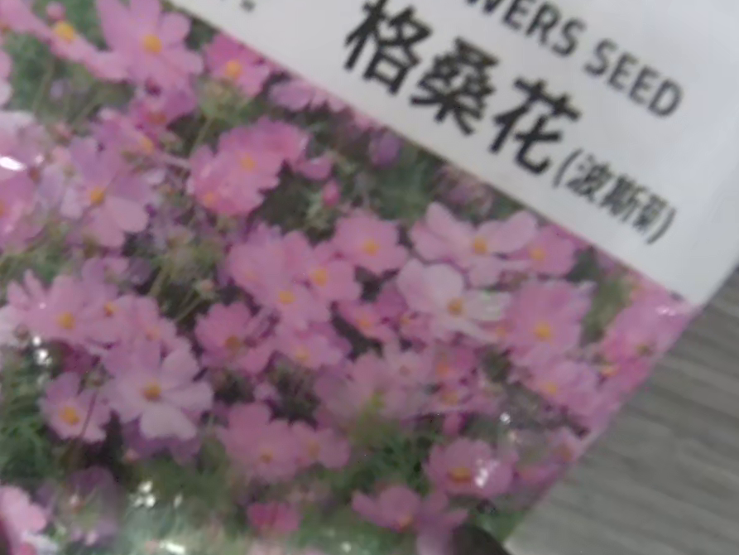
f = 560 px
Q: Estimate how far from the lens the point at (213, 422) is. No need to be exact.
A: 9 cm
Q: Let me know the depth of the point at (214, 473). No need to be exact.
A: 9 cm
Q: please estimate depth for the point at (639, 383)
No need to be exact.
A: 10 cm
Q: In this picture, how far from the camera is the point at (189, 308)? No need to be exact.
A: 8 cm
